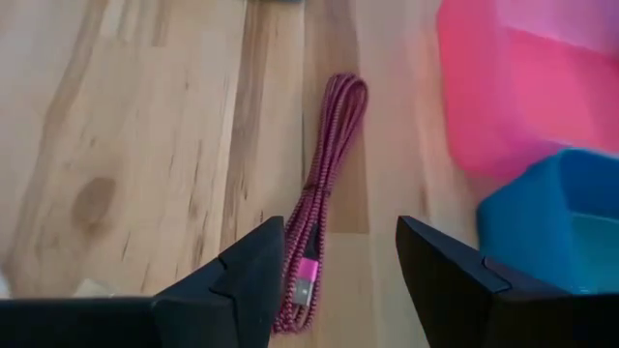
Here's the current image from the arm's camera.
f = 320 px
Q: Pushing it toward the image centre, which direction does the pink bin at pixel <529, 49> go: right or left?
A: left
Q: Which half of the photo would you search to find the part of the blue bin at pixel <548, 217>, left or right?
A: right
